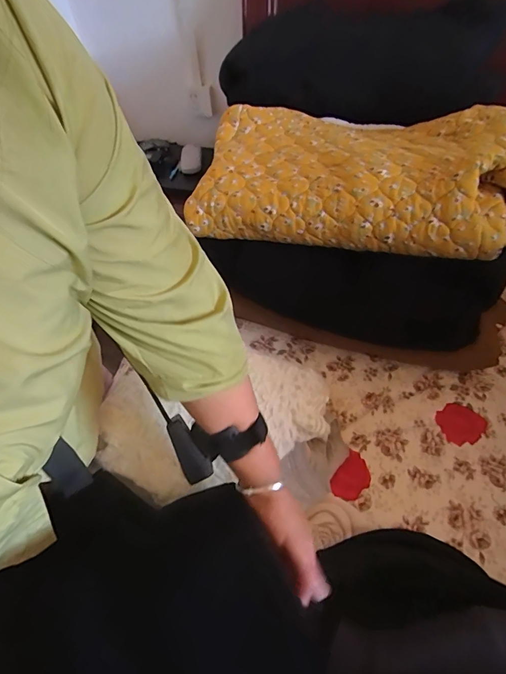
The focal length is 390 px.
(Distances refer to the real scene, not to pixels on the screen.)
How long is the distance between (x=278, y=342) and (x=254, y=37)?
91.4cm

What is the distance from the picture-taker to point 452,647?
0.385m

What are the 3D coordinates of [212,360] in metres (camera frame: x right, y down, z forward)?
(-0.036, 0.020, 0.355)

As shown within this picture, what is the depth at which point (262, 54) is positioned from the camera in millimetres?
1117

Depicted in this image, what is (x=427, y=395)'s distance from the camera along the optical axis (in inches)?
26.35

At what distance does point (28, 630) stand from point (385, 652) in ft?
1.185

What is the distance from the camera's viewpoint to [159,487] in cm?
53.2

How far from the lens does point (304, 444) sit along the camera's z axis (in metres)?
0.597

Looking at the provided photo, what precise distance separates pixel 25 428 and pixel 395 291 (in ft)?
1.792

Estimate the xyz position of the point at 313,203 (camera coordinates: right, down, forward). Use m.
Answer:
(0.087, -0.193, 0.561)

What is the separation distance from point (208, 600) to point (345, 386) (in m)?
0.381

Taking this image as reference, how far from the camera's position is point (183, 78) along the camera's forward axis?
49.80 inches

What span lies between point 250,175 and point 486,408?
0.528 meters

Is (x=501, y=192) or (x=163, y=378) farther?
(x=501, y=192)

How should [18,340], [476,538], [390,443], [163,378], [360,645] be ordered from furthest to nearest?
1. [390,443]
2. [476,538]
3. [360,645]
4. [163,378]
5. [18,340]

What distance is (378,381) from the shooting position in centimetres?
69.9

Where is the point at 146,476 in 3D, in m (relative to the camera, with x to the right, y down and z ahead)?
(-0.141, 0.184, 0.534)

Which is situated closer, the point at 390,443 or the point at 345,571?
the point at 345,571

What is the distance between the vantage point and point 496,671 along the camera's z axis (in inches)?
14.12

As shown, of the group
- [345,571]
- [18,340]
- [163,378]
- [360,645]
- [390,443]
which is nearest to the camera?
[18,340]

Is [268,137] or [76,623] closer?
[76,623]

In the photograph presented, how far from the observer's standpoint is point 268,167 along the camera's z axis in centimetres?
60.8
